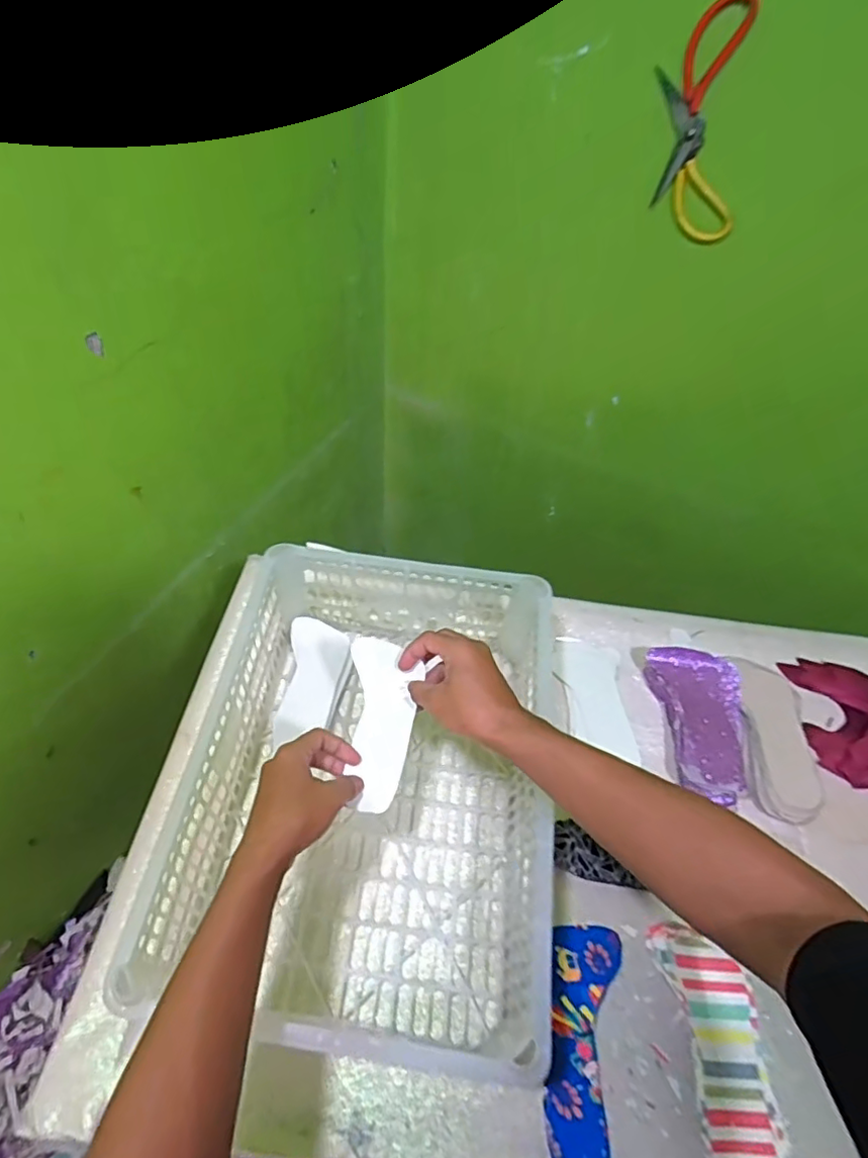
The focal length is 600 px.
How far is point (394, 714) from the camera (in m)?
0.553
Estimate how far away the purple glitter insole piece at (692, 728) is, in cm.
69.0
